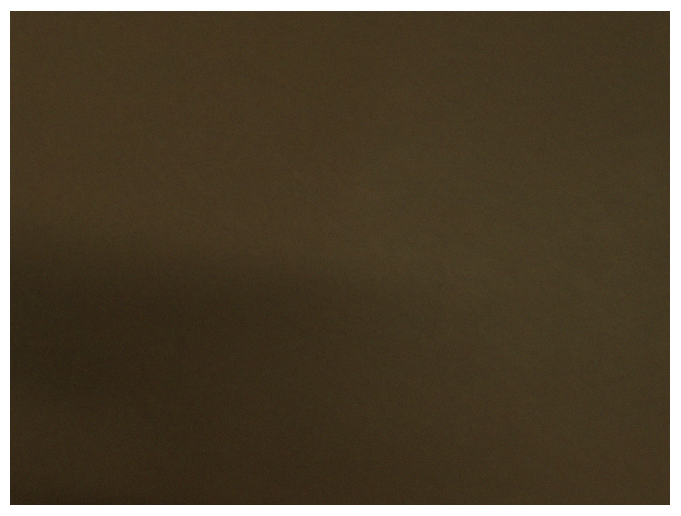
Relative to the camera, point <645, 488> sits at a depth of 230 millimeters.
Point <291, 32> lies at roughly 228 millimeters from the camera.
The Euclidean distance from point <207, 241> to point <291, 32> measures 50 millimeters.
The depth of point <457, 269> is 231 millimeters.
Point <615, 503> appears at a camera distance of 230 millimeters.
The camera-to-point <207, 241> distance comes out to 229 millimeters.
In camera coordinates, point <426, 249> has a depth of 230 millimeters.
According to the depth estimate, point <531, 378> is 231 millimeters from the camera.
